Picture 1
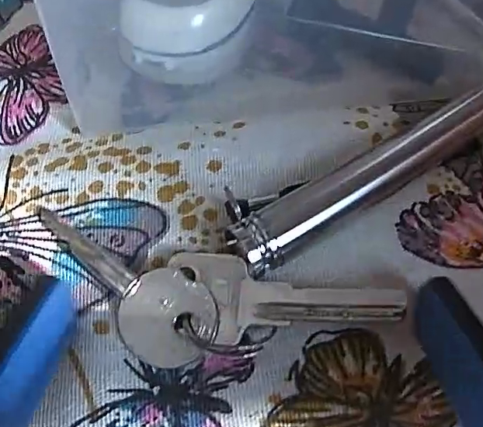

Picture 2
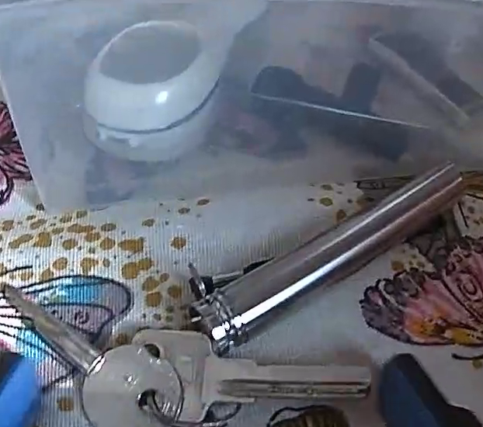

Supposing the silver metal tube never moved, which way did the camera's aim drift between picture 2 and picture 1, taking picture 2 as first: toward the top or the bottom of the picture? the bottom
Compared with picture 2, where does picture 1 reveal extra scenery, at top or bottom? bottom
